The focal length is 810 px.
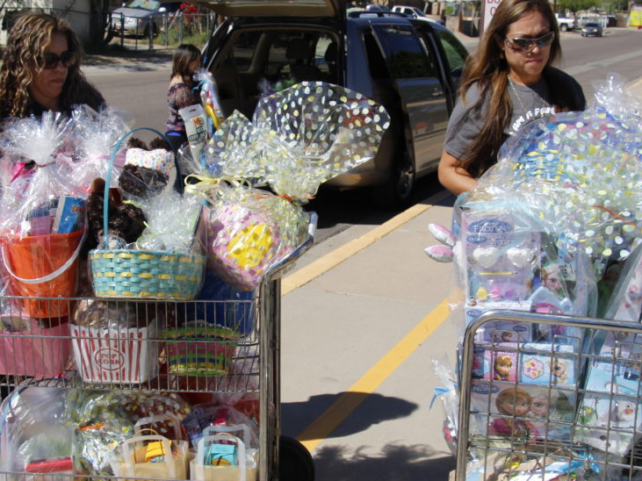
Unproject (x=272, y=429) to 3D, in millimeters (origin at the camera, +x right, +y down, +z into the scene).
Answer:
(-178, 695, 2959)

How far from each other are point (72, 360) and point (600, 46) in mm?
54027

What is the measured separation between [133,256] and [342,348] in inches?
101

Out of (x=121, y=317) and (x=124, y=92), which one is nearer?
(x=121, y=317)

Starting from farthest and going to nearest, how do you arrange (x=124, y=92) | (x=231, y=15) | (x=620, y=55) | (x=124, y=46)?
(x=620, y=55) → (x=124, y=46) → (x=124, y=92) → (x=231, y=15)

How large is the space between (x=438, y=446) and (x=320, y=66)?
5126 millimetres

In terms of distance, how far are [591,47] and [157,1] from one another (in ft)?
158

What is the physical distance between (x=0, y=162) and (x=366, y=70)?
5.05 metres

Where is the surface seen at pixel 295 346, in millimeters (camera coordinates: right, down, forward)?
(-151, 624, 4760)

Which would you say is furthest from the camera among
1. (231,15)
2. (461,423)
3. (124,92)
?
(124,92)

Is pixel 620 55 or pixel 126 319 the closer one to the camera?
pixel 126 319

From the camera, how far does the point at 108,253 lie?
234 centimetres

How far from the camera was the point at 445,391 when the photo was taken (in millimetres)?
2884

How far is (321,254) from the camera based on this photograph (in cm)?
693

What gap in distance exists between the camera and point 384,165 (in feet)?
26.3

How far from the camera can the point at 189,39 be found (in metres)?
35.1

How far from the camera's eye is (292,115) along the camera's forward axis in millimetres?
2862

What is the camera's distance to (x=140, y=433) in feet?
8.68

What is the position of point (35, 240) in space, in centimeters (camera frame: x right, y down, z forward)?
(-86, 0, 241)

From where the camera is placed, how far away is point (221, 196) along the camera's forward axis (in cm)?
266

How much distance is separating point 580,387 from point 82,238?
1583mm

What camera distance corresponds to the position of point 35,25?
3.11 meters

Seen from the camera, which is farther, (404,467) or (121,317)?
(404,467)
